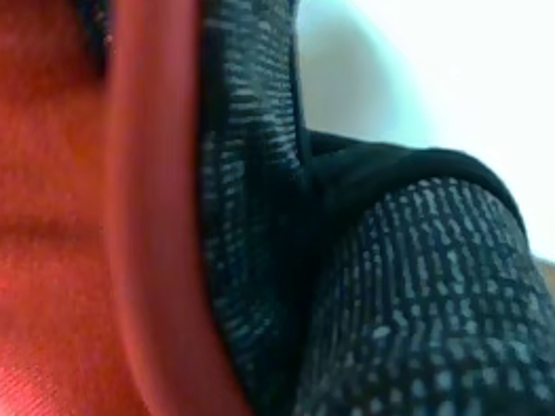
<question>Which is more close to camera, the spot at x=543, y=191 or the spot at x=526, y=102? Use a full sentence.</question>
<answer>Out of the spot at x=543, y=191 and the spot at x=526, y=102, closest to the camera is the spot at x=526, y=102.</answer>
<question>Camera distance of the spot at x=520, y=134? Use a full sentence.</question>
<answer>From the lens, the spot at x=520, y=134 is about 36.0 cm away.</answer>
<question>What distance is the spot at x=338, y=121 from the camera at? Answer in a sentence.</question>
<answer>The distance from the camera to the spot at x=338, y=121 comes out to 38.3 cm.</answer>
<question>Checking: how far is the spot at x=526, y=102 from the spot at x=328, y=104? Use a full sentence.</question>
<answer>The segment joining the spot at x=526, y=102 and the spot at x=328, y=104 has a length of 10.4 cm.</answer>
